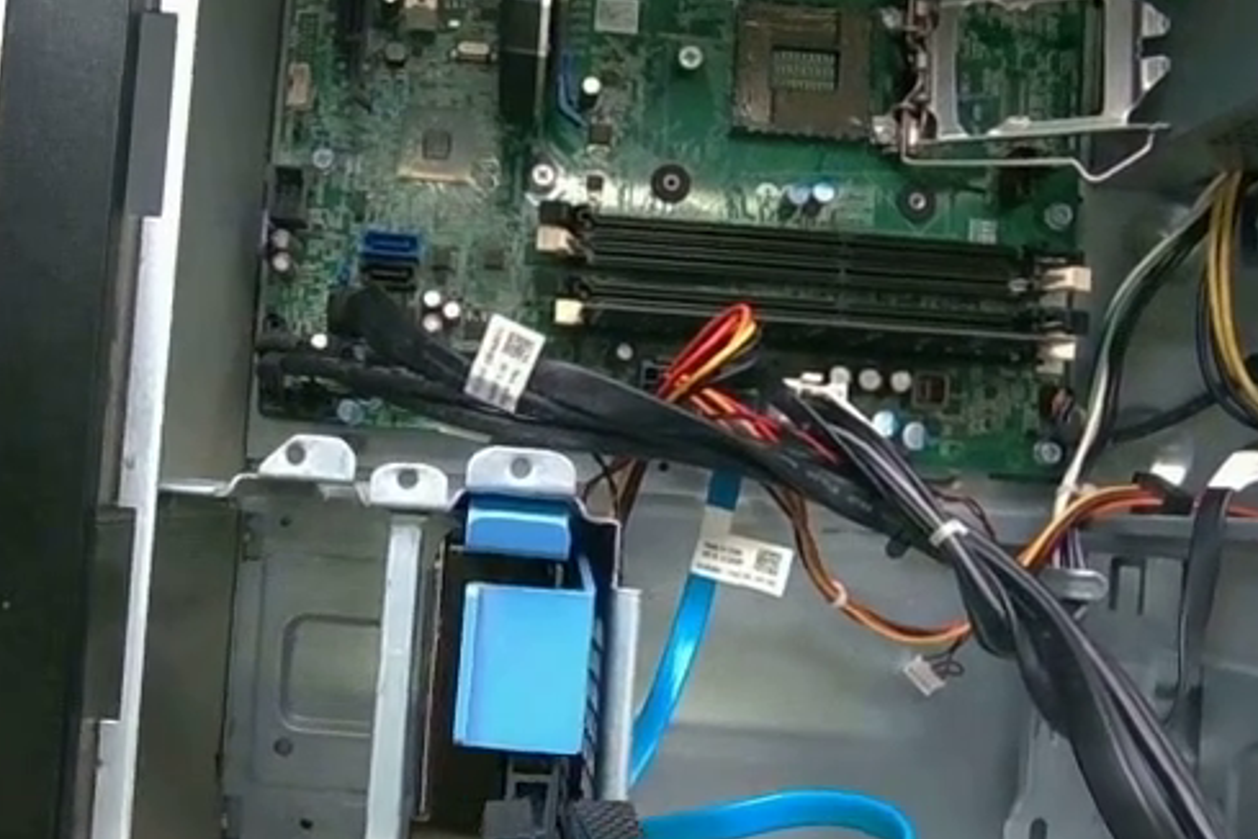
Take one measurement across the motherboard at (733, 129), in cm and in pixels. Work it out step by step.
True size ≈ 22.5 cm
Edges: (282, 96), (1049, 153)
Size in the image = √((1049 - 282)² + (153 - 96)²) = 769 px
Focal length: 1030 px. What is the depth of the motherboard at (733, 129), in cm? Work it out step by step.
Depth = focal length × true size / size in the image = 1030 × 22.5 / 769 = 30.1 cm
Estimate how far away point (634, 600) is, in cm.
17.4
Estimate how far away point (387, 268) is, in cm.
30.0
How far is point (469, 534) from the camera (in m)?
0.161
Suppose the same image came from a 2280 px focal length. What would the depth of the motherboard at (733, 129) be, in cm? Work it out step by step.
Depth = focal length × true size / size in the image = 2280 × 22.5 / 769 = 66.7 cm
